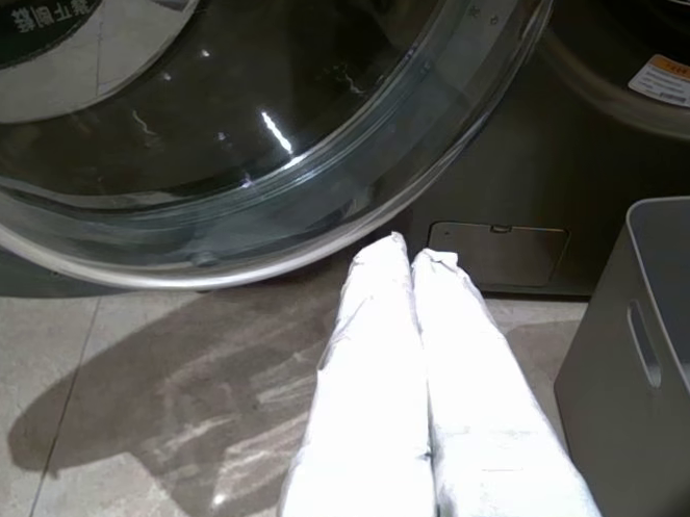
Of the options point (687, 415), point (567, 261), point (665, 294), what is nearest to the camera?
point (687, 415)

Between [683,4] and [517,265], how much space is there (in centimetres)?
34.0

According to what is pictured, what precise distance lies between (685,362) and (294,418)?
499 mm

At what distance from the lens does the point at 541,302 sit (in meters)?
0.934

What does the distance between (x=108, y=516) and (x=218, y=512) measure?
0.121m

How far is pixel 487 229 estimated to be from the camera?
0.818m

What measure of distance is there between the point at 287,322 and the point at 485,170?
330 mm

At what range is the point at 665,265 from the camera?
2.292 ft

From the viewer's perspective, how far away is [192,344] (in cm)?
87.6

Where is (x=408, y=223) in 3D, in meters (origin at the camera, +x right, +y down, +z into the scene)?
(0.076, -0.041, 0.812)

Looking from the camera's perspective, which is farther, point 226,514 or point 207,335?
point 207,335

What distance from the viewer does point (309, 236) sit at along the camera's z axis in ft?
1.322

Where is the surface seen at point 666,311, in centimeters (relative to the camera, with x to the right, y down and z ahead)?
(36.4, 6.0, 76.2)

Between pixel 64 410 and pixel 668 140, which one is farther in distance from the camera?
pixel 64 410

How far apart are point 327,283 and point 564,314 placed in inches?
12.87

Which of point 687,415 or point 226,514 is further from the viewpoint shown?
point 226,514

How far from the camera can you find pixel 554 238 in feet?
2.706

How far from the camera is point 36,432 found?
797mm

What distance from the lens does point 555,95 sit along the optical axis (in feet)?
2.194

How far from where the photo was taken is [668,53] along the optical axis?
0.677 meters

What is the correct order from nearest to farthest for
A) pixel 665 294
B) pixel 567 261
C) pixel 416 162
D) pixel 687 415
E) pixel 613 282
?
pixel 416 162 → pixel 687 415 → pixel 613 282 → pixel 665 294 → pixel 567 261

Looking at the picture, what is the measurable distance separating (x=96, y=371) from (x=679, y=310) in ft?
2.300

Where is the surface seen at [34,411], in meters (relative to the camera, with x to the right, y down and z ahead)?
(-0.375, 0.186, 0.814)
